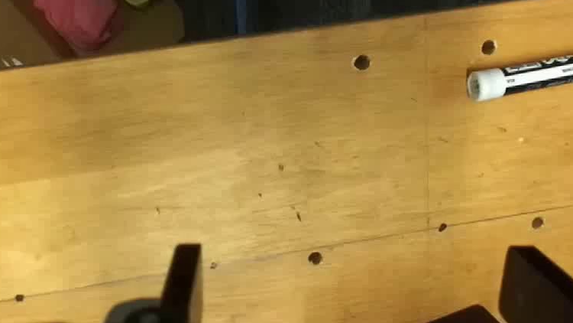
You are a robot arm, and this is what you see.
### What's the as-the-crow-flies distance from the point at 181,65 to the point at 153,292? Use meters.
0.152 m

### the depth at the point at 519,269? Use meters.
0.154 m

### Which is more close to camera, the point at 307,14 or the point at 465,135?
The point at 465,135

### Pick the farther one: the point at 181,65 or the point at 510,172.
The point at 510,172

